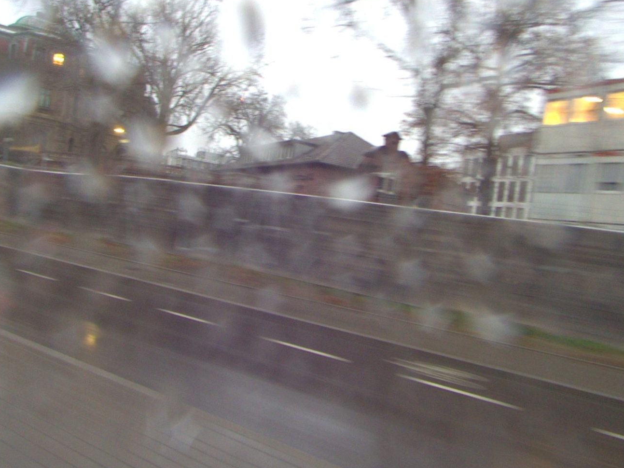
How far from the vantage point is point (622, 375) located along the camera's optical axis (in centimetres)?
748

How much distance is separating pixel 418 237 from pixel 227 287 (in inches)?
170

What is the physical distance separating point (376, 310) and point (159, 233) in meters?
7.26

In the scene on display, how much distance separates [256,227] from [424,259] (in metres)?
4.46

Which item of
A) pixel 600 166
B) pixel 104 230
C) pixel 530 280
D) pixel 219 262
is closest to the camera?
pixel 530 280

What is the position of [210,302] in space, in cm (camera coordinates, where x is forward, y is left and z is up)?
(895, 195, -125)

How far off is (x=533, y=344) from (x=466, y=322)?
1319mm

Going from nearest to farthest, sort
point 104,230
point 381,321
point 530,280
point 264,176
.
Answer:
1. point 381,321
2. point 530,280
3. point 104,230
4. point 264,176

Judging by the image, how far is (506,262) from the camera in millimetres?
9905

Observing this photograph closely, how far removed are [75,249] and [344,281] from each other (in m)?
7.86

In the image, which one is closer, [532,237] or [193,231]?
[532,237]

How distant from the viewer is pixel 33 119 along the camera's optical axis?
57.9 meters

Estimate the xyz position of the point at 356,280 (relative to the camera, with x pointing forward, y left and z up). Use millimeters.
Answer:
(11229, -1011, -1036)

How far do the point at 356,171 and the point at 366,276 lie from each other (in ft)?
99.7

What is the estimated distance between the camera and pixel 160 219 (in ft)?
45.9

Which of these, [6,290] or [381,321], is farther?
[381,321]

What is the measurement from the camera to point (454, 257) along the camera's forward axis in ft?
33.8

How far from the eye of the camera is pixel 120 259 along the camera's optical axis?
12301 mm

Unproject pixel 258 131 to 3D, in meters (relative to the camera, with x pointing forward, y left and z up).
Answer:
(60.77, 6.97, 12.58)

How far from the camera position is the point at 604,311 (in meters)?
9.17

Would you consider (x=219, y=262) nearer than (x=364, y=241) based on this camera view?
No

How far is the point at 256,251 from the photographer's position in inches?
492

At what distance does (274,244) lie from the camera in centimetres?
1227
